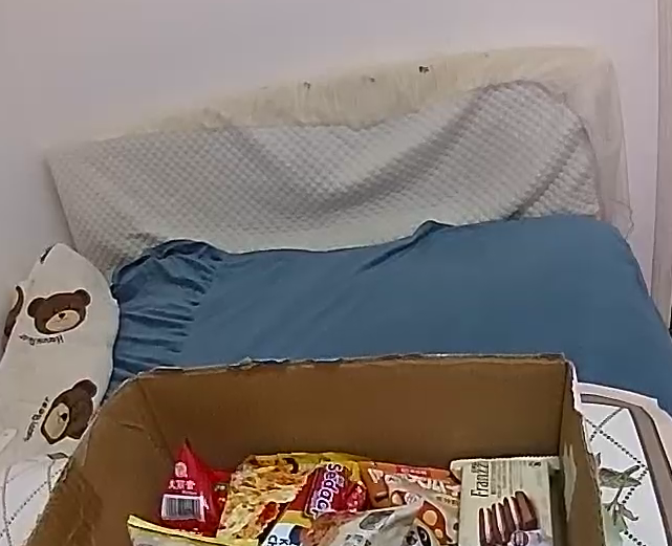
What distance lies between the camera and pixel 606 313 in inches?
47.14

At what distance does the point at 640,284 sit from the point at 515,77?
594mm

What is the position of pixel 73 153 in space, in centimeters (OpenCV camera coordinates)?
(-75.0, -37.8, 173.9)

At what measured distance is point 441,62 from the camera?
1534 mm

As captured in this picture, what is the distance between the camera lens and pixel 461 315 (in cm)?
128.6

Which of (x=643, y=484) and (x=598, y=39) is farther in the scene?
(x=598, y=39)

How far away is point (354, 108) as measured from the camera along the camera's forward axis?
1605mm

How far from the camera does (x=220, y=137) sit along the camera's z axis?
65.83 inches

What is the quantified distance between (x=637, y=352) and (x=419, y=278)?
0.53 meters

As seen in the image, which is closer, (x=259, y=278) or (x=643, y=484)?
(x=643, y=484)

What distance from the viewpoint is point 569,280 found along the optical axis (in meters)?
1.33

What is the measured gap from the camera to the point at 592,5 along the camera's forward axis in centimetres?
144.2

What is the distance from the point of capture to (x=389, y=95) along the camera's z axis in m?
1.58

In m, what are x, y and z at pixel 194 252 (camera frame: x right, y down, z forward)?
(-0.386, -0.071, 1.759)

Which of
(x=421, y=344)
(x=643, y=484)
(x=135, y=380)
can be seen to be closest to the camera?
(x=643, y=484)

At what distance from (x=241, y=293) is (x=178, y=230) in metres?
0.34

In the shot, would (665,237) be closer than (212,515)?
No

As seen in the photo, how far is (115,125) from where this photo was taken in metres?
1.73

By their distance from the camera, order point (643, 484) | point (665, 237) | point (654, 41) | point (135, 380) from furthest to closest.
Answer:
1. point (665, 237)
2. point (654, 41)
3. point (135, 380)
4. point (643, 484)

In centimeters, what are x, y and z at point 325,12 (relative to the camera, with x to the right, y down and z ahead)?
(-5.5, -66.4, 155.0)

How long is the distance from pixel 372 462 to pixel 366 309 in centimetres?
92.1

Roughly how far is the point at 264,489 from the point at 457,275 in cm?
104.7

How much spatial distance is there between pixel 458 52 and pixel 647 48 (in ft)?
1.55
